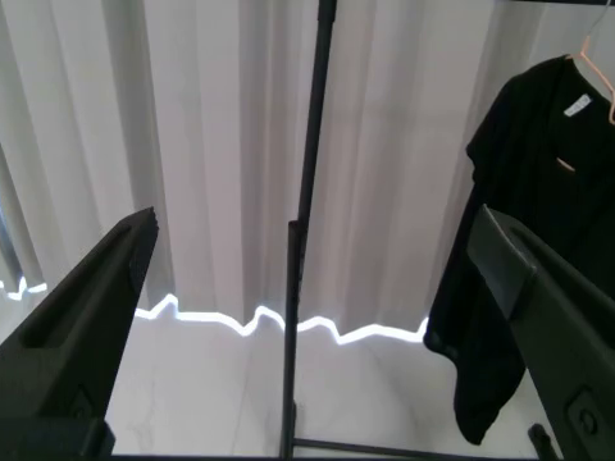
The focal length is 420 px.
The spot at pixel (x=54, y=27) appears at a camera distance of 97 cm.
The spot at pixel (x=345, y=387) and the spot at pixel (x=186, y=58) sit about 106 cm from each other.
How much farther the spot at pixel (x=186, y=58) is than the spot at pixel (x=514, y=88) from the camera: 42 cm.
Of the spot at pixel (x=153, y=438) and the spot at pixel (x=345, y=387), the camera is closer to the spot at pixel (x=153, y=438).
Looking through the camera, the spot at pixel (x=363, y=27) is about 99 cm away.
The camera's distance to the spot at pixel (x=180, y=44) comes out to 100 cm.
